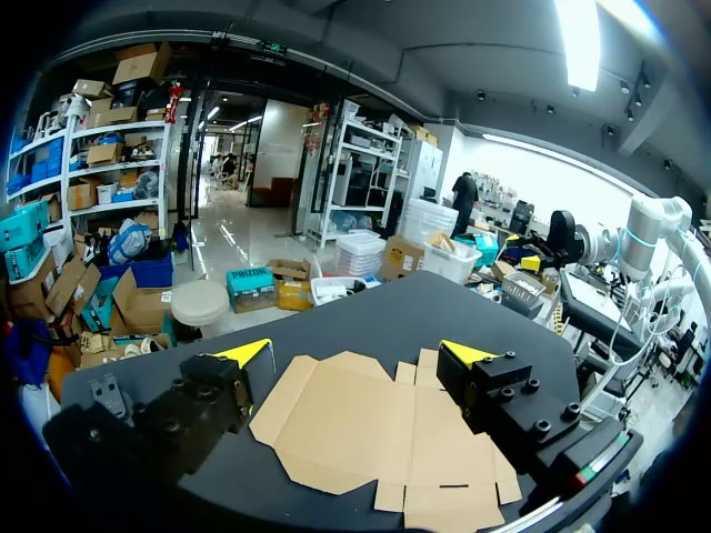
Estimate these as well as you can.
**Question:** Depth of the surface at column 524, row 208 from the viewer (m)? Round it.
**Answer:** 3.5m

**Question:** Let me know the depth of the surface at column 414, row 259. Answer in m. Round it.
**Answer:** 2.0m

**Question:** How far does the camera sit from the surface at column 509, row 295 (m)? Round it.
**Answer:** 1.2m

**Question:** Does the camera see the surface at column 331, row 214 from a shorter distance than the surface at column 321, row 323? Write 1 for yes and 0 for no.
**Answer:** 0

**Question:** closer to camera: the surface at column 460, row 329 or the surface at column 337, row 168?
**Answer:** the surface at column 460, row 329

